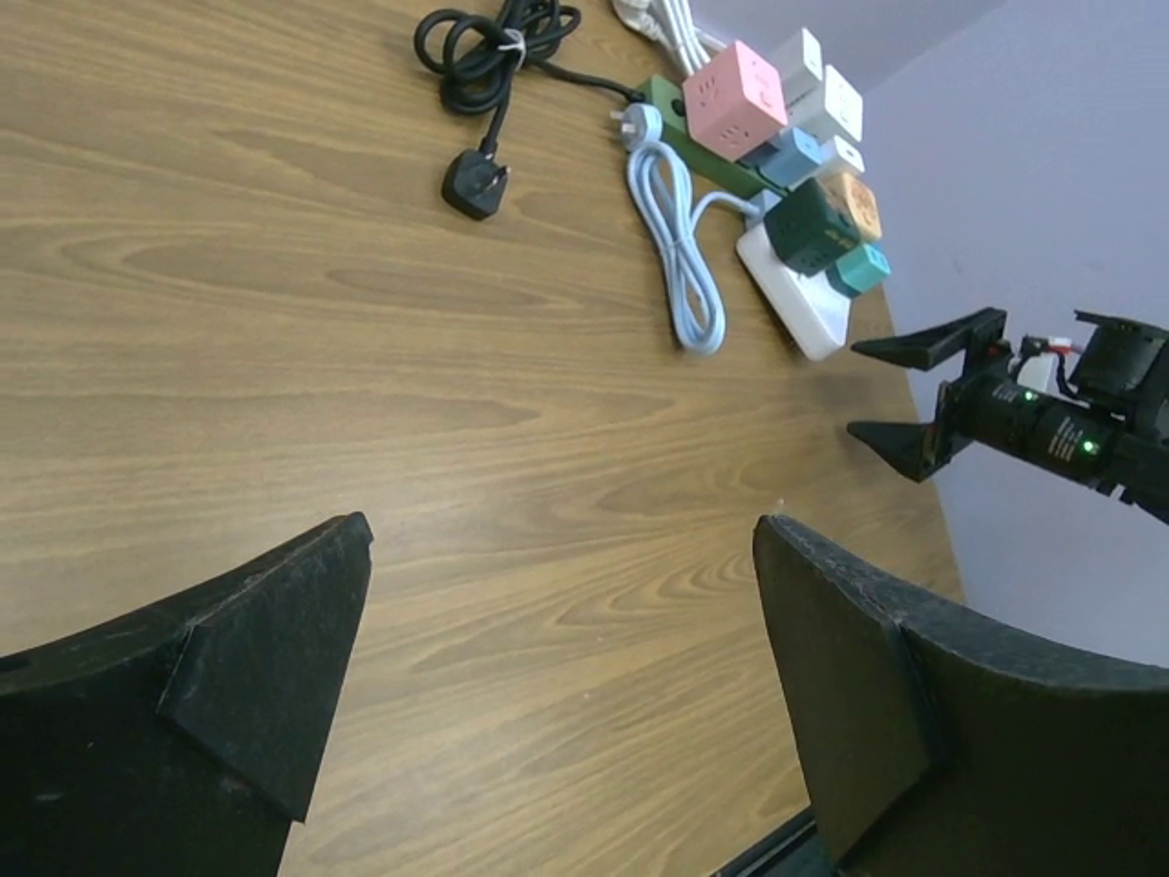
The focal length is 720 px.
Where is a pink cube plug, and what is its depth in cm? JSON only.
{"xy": [737, 114], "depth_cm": 57.5}
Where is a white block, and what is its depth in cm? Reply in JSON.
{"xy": [830, 110], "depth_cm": 65.9}
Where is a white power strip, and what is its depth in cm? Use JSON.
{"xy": [813, 311], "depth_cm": 64.2}
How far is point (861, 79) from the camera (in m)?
0.862
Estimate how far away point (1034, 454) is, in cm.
55.0
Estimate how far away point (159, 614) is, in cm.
9.3
